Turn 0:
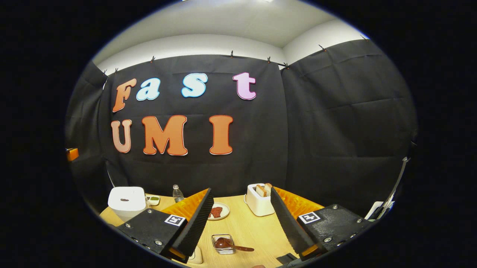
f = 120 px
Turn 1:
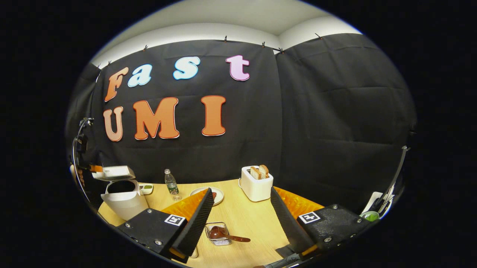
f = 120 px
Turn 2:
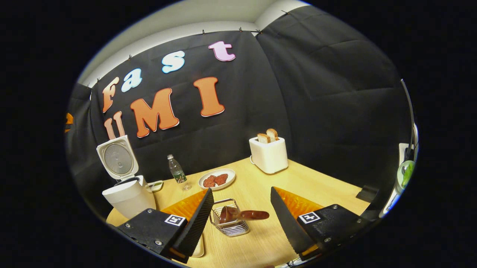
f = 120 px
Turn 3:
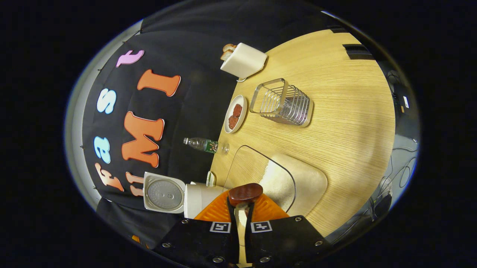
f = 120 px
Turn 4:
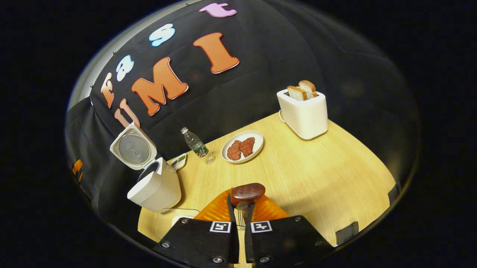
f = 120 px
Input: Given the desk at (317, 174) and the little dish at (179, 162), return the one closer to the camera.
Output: The desk
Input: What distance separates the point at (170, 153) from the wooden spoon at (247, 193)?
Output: Roughly 0.914 m
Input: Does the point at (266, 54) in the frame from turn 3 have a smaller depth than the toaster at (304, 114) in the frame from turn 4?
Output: No
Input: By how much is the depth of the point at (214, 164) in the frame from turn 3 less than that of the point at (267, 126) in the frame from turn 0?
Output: 0.168 m
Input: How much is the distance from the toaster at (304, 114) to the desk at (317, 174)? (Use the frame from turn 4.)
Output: Roughly 0.193 m
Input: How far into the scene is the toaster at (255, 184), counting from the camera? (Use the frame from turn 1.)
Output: Roughly 0.498 m
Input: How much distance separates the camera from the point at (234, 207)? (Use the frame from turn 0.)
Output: Roughly 0.604 m
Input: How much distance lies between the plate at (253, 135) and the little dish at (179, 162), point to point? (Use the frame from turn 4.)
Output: Roughly 0.505 m
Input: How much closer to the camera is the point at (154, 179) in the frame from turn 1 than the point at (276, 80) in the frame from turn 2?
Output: 0.161 m
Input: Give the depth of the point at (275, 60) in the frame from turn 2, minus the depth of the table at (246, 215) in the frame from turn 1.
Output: 0.354 m
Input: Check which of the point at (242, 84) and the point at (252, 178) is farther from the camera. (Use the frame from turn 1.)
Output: The point at (242, 84)
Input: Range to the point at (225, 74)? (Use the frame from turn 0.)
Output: Roughly 0.802 m
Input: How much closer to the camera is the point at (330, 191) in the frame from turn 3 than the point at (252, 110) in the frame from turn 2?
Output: 0.692 m
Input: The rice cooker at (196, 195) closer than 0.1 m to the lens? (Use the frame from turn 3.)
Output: No
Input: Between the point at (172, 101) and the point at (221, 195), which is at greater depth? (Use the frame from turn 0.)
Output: The point at (221, 195)
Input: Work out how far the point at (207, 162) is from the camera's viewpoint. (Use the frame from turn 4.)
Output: Roughly 0.528 m
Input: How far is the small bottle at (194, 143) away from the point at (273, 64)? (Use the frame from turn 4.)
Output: Roughly 0.612 m
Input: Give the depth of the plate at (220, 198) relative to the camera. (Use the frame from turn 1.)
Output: Roughly 0.551 m
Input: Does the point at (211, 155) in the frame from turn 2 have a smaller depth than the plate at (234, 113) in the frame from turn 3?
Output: No
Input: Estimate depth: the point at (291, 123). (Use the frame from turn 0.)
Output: Roughly 0.938 m
